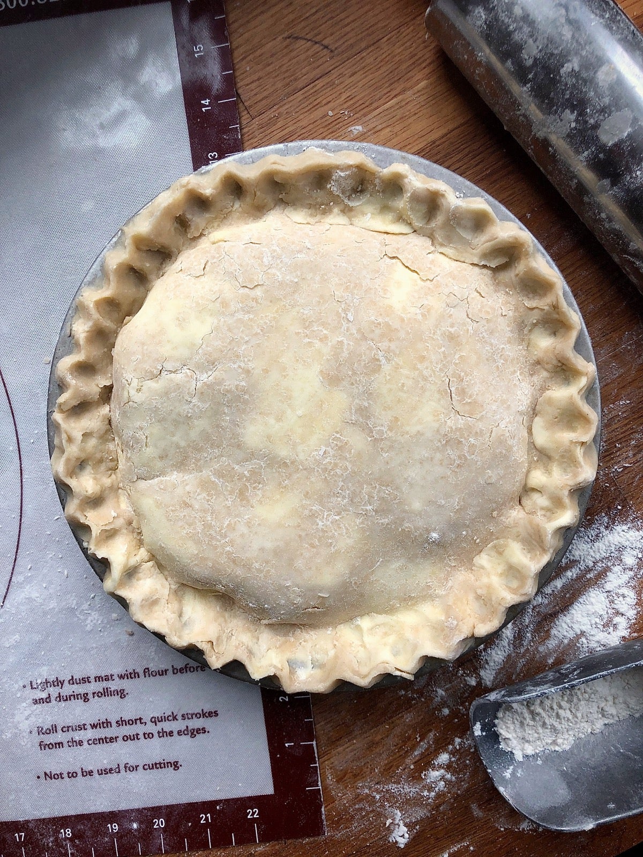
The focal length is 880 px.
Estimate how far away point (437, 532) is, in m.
0.410
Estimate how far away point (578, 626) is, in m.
0.494
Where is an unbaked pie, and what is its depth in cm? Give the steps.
Position in the image: (322, 420)
Edge pixels: (74, 338), (575, 497)
Size in the image = sqrt((575 - 74)**2 + (497 - 338)**2) = 526 px
True size ~ 24.6 cm
Depth = focal length * true size / size in the image = 880 * 24.6 / 526 = 41.2 cm
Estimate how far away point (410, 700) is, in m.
0.501
